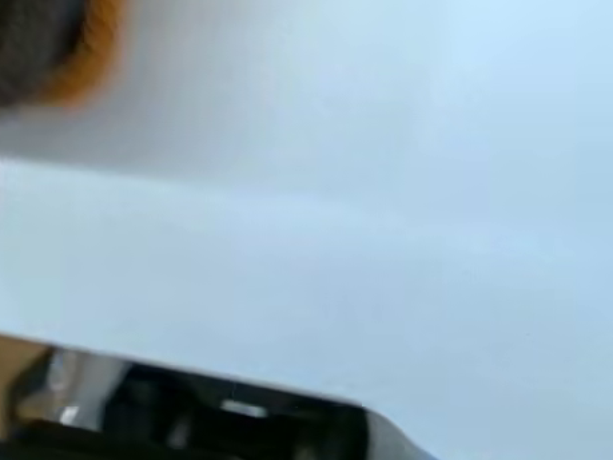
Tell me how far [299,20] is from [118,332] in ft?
0.647

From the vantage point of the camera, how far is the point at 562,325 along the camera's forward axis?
431 millimetres

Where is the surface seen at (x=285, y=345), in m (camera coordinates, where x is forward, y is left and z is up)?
(0.456, 0.012, -0.060)

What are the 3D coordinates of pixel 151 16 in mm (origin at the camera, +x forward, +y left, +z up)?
(471, 87, 118)

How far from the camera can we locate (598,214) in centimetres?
42.7

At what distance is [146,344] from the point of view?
0.474 m

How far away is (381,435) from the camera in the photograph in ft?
1.474

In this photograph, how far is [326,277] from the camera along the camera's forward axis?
0.452m

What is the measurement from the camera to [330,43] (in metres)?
0.452

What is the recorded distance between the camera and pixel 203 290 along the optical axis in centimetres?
46.6

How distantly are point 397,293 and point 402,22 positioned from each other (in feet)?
0.454

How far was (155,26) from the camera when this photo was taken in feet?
1.544

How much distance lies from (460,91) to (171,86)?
15.4cm

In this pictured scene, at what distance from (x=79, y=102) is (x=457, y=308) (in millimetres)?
235

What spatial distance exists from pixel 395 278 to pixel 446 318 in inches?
1.25

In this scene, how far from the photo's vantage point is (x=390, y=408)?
44.4 cm

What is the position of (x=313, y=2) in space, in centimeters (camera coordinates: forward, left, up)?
(45.4, -0.3, 12.0)
